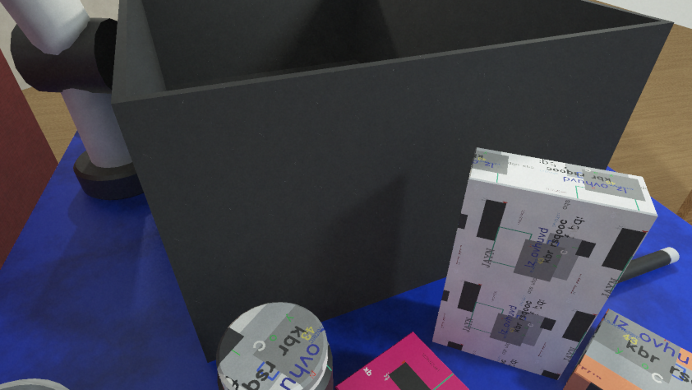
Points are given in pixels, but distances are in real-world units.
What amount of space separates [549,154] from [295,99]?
238 millimetres

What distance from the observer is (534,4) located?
423 mm

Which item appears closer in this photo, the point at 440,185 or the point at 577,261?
the point at 577,261

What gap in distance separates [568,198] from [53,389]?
0.29 metres

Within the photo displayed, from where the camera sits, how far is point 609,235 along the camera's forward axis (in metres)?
0.23

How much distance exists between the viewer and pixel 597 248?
9.18 inches

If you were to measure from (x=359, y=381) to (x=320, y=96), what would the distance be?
0.601ft

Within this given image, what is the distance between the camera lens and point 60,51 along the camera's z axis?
1.289ft

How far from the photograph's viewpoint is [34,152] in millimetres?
958

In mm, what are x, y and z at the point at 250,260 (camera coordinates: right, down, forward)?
(-66, 45, 279)

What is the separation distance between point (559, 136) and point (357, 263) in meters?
0.20

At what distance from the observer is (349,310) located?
0.36 meters

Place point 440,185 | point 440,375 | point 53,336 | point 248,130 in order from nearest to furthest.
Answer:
point 248,130 → point 440,375 → point 440,185 → point 53,336

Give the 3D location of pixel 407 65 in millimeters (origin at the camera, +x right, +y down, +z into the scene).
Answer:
(36, -77, 241)

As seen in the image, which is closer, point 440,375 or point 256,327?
point 256,327

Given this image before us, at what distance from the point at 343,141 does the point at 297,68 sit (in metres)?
0.63

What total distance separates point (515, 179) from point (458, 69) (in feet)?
0.26

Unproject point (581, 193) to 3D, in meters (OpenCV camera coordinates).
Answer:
(0.131, -0.001, 0.224)

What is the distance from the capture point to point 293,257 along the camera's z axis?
0.29 meters

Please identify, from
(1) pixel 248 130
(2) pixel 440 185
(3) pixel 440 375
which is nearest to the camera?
(1) pixel 248 130

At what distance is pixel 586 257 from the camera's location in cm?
23.9

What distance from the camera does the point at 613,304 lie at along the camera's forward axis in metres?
0.37
